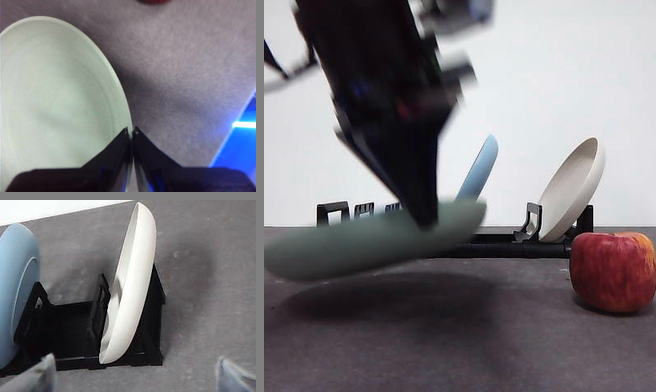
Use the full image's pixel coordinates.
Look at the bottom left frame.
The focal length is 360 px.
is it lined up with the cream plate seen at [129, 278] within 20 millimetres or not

No.

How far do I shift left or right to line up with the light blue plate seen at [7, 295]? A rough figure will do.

Left 145 millimetres.

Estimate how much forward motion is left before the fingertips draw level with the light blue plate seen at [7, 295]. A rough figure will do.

Roughly 263 millimetres.

